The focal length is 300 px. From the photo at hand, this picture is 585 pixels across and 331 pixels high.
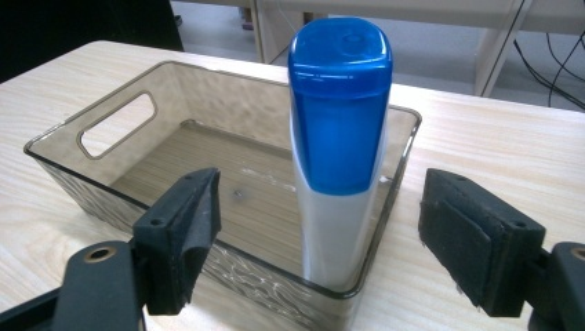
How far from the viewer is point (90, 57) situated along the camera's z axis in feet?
1.741

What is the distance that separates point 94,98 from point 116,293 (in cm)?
46.9

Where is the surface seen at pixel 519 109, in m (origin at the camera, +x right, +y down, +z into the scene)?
(0.267, -0.065, 0.349)

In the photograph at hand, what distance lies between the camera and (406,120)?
9.32 inches

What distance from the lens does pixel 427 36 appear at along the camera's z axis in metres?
2.117

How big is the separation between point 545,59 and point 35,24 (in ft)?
8.153

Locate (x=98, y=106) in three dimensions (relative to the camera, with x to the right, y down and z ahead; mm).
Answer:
(-173, -52, 266)

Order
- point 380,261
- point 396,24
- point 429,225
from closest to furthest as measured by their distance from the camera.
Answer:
1. point 429,225
2. point 380,261
3. point 396,24

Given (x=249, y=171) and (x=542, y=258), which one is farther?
(x=249, y=171)

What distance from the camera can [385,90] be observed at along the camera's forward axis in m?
0.085

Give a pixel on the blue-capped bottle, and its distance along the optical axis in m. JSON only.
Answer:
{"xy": [338, 138], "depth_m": 0.091}

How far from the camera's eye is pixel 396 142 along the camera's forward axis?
262 mm

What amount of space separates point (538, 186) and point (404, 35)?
2195mm

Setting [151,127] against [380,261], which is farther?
[151,127]

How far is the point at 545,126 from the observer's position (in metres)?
0.325

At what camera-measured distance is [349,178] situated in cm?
9.6

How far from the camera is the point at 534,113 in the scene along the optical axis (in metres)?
0.341

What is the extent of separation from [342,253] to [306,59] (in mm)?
74
